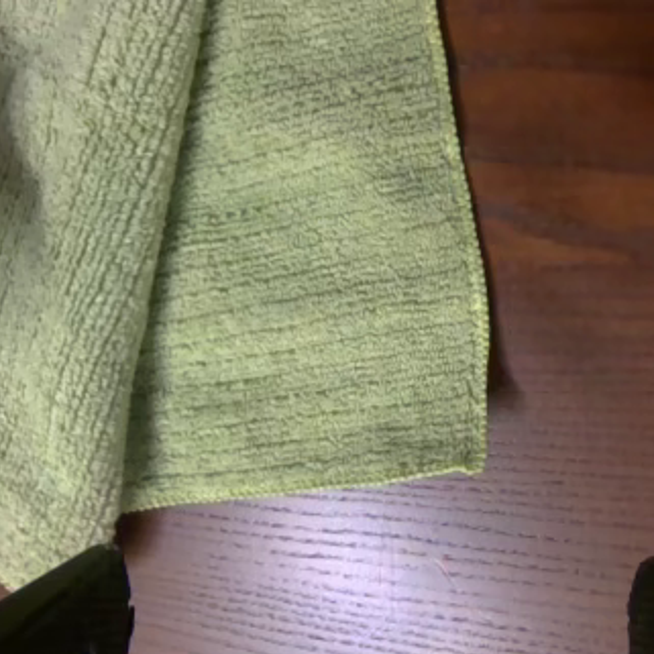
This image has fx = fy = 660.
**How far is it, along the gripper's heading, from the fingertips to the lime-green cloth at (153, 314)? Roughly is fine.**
roughly 5 in

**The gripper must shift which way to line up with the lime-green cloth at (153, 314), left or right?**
left

